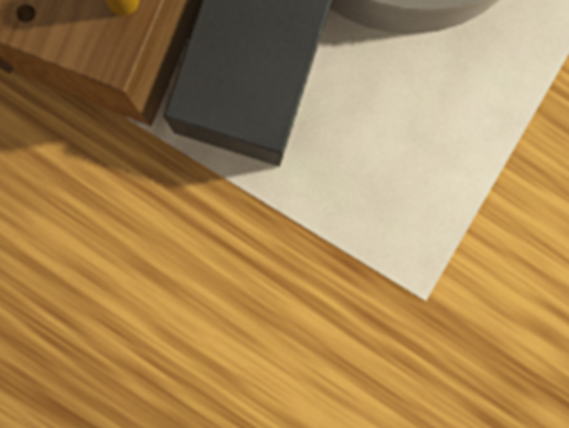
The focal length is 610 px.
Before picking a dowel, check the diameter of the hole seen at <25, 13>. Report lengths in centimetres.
0.6 centimeters
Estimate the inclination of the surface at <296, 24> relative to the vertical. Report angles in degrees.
90 deg
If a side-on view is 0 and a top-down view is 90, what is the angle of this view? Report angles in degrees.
85 deg
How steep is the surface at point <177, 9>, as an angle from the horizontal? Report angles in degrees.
90 deg
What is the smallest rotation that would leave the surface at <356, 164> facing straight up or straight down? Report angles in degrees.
0 deg
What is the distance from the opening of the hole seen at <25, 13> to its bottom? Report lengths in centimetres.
0.5 centimeters
